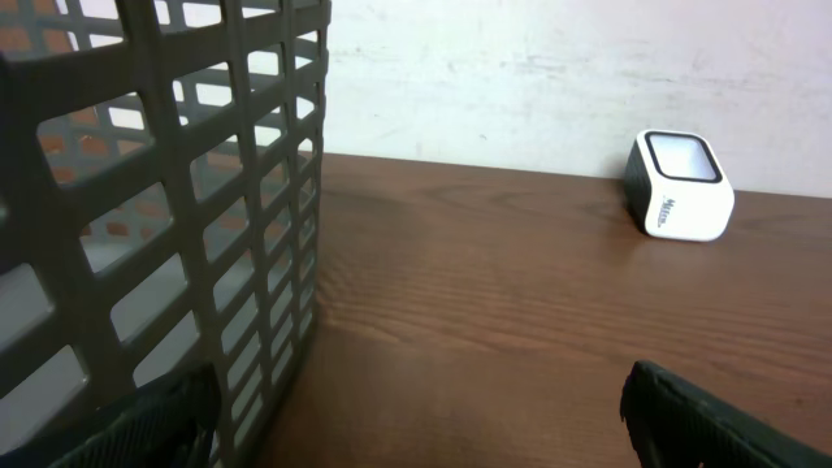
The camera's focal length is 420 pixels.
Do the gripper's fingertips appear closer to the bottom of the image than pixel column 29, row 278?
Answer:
Yes.
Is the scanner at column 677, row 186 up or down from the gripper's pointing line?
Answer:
Down.
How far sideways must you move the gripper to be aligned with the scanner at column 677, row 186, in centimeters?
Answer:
27.1 cm to the right.
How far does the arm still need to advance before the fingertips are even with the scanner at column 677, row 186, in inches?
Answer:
13.6 in.
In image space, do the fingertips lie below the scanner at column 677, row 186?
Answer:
Yes.
